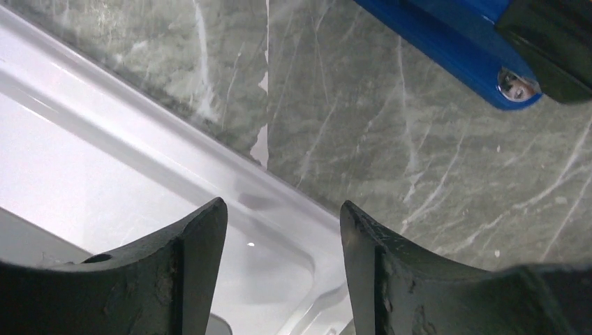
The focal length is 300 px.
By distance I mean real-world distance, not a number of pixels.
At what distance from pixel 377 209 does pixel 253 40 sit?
0.408 feet

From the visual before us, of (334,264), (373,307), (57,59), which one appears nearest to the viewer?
(373,307)

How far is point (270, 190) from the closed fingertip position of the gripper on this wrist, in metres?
0.036

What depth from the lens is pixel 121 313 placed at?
61 millimetres

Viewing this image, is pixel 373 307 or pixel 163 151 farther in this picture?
pixel 163 151

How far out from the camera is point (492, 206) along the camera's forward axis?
198 mm

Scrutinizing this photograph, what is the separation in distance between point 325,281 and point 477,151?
0.129 metres

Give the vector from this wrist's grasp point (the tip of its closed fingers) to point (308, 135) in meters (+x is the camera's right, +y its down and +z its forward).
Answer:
(0.014, -0.037, 0.028)

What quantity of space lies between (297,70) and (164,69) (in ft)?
0.236

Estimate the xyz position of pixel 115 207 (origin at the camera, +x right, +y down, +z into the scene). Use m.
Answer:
(-0.106, 0.023, 0.177)

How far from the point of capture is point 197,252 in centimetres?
10.5

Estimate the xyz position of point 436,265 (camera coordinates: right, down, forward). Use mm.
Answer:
(34, 23, 72)

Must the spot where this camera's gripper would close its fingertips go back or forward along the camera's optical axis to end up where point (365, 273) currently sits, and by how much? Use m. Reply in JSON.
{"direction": "back", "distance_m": 0.054}

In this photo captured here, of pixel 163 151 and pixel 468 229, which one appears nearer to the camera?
pixel 163 151

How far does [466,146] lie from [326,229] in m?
0.102

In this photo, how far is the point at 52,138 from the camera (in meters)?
0.156

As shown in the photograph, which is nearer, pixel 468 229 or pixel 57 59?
pixel 57 59

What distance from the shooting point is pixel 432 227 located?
19.9cm

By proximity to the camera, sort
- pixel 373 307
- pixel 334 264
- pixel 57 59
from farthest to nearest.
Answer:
pixel 334 264 → pixel 57 59 → pixel 373 307

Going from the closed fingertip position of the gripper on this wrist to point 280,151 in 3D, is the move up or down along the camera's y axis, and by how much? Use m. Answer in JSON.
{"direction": "up", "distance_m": 0.028}

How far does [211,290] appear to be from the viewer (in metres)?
0.123

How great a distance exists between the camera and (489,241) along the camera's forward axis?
20.5cm

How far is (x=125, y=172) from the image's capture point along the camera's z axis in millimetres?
173

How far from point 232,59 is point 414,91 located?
106mm

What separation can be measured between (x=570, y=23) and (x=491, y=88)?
54 millimetres

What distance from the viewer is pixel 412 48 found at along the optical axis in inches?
6.65

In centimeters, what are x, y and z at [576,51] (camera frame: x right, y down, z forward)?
(11.3, -4.7, 12.0)
